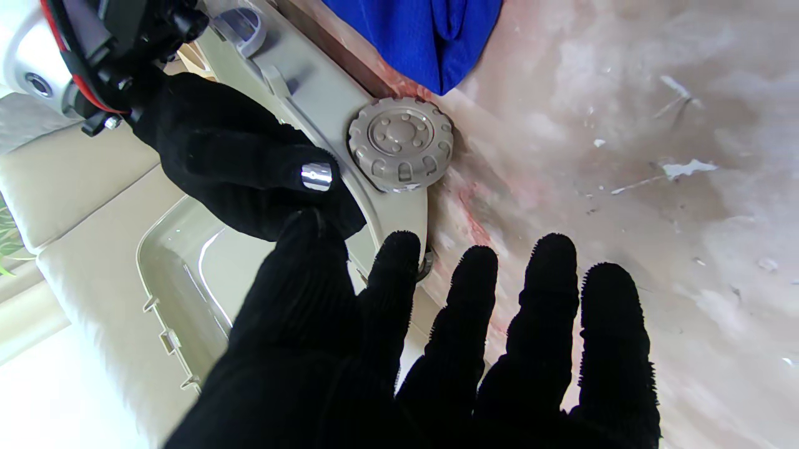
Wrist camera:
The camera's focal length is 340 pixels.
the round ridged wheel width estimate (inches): 2.2
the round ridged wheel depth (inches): 7.0
